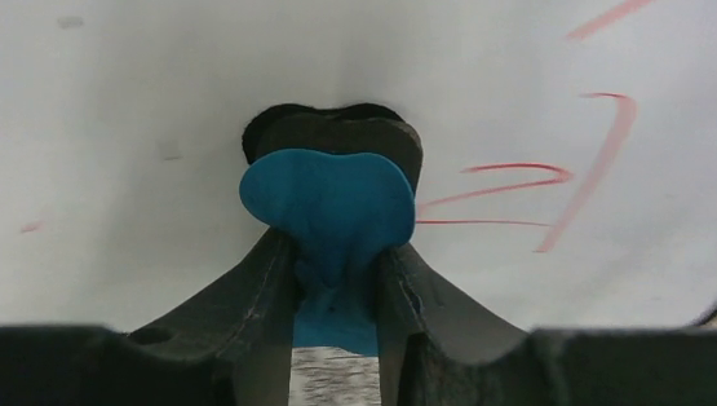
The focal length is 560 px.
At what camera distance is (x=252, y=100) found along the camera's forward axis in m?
0.13

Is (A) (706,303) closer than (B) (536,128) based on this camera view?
No

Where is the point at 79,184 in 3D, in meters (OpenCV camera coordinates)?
(-0.070, -0.005, 0.137)

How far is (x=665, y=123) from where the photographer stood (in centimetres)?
13.9

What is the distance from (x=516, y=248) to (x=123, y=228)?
113 mm

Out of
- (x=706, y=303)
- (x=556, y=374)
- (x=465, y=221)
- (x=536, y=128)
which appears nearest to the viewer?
(x=556, y=374)

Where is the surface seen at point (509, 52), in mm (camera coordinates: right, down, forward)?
(33, -33, 123)

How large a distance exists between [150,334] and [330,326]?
0.07 meters

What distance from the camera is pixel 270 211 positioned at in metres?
0.12

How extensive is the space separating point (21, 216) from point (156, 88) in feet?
0.18

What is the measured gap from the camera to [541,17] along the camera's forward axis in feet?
0.38

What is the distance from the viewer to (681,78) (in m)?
0.13

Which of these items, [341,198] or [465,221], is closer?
[341,198]

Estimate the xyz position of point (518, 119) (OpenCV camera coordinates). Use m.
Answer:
(0.039, -0.020, 0.137)

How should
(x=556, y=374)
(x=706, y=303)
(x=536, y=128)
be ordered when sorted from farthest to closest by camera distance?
1. (x=706, y=303)
2. (x=536, y=128)
3. (x=556, y=374)

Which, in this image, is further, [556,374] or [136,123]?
[136,123]

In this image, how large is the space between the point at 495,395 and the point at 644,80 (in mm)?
109

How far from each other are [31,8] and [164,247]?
0.239ft

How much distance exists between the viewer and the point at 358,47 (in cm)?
11.9

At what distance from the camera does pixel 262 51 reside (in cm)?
11.9

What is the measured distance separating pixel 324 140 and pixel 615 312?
0.13 metres

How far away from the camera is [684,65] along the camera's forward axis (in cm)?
12.7

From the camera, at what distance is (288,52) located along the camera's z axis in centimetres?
11.9
